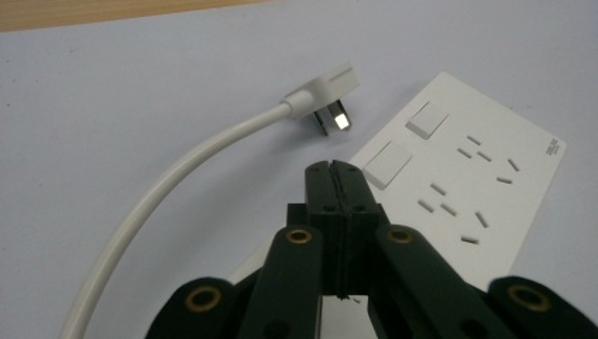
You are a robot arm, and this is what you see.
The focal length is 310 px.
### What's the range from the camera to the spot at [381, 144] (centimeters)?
about 16.1 cm

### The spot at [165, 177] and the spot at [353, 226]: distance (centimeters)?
about 7.7 cm

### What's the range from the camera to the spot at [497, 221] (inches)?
about 5.6 in

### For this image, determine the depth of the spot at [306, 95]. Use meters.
about 0.166 m

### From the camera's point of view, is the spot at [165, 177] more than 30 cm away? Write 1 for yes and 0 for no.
0

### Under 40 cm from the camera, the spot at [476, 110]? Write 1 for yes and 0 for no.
1

